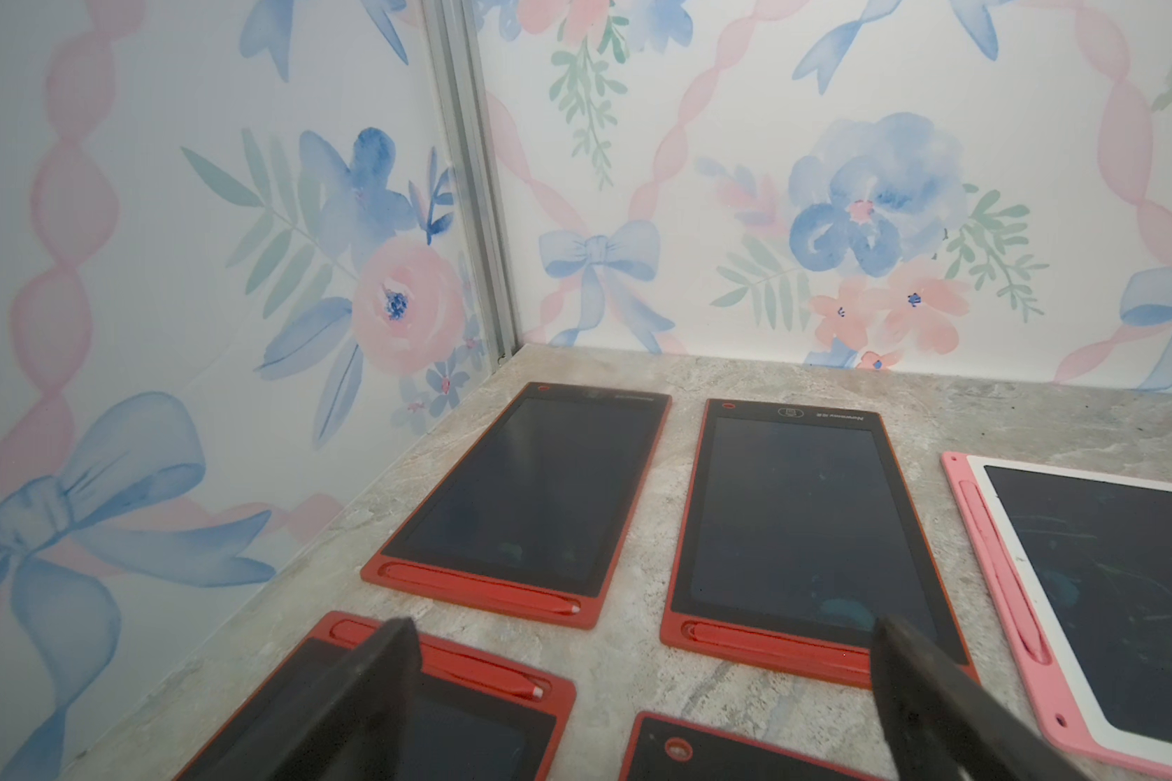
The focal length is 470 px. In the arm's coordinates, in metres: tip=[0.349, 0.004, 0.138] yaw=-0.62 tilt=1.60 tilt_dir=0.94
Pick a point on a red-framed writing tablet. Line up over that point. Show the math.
Red-framed writing tablet: pixel (676, 750)
Spot straight below the gripper: below the image
Error right in the image: about 0.008 m
Error up in the image: about 0.045 m
Image right, in the arm's axes = (cos(yaw), sin(yaw)) = (cos(-0.62), sin(-0.62)) = (0.814, -0.581)
Image up, in the arm's axes = (-sin(yaw), cos(yaw)) = (0.581, 0.814)
Move = error right * image right + error up * image up = 0.008 * (0.814, -0.581) + 0.045 * (0.581, 0.814) = (0.033, 0.032) m
Goal = tip + move = (0.349, 0.004) + (0.033, 0.032) = (0.382, 0.036) m
Distance to move = sqrt(0.033^2 + 0.032^2) = 0.046 m
Lined up already (within 0.02 m)? 0.046 >= 0.02, so no
